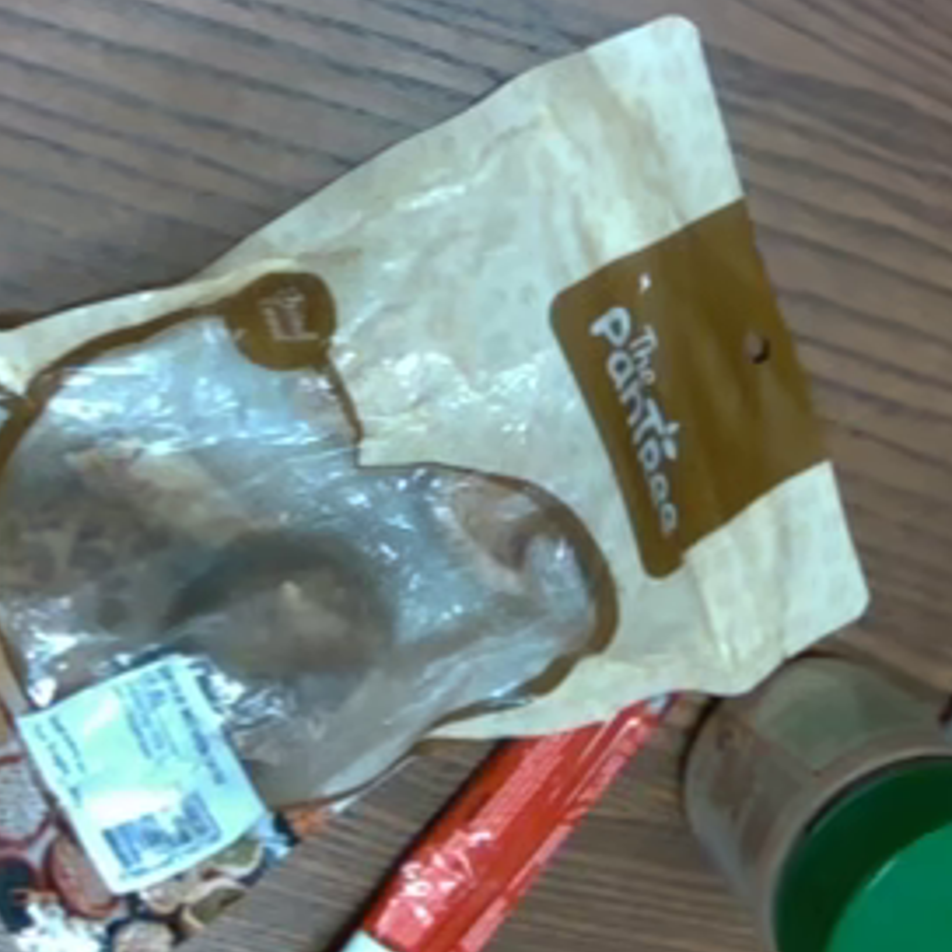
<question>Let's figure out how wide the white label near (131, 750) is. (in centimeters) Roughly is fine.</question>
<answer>The real-world width of the white label near (131, 750) is close to 4 cm.</answer>
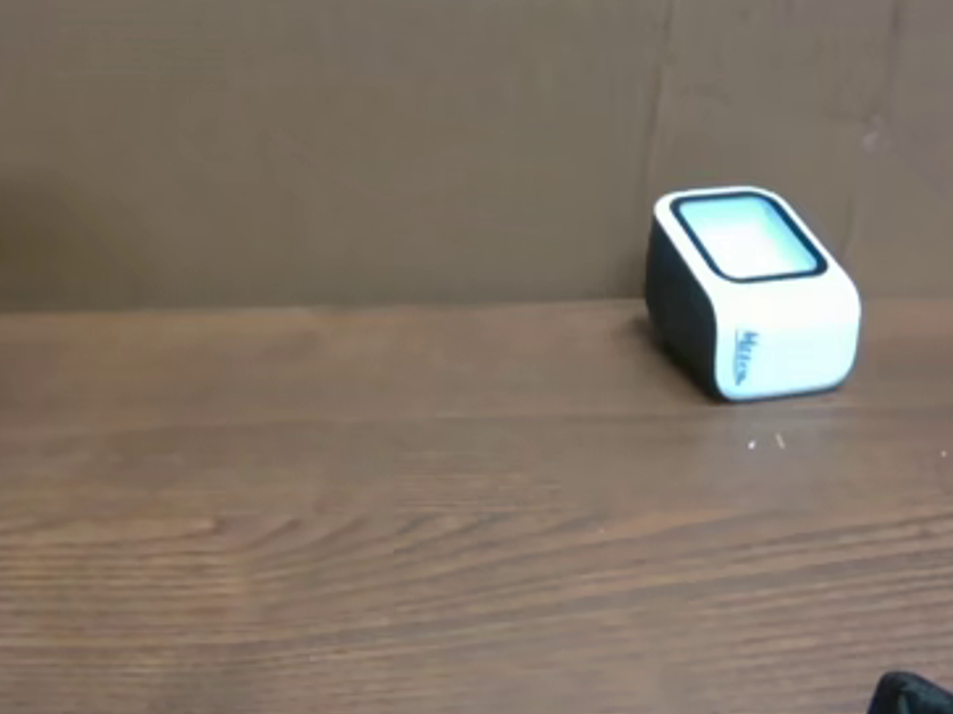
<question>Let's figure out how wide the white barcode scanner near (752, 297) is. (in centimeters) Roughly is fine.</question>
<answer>The real-world width of the white barcode scanner near (752, 297) is close to 12 cm.</answer>
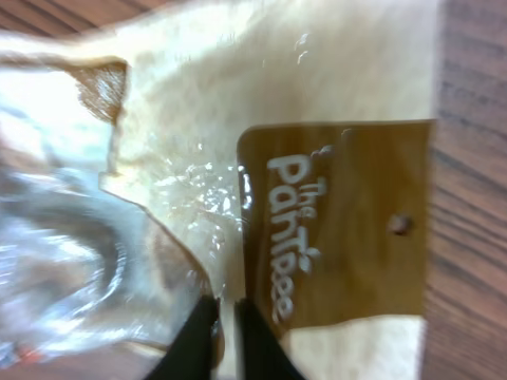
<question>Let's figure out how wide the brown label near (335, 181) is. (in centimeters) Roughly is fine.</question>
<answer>The real-world width of the brown label near (335, 181) is close to 6 cm.</answer>
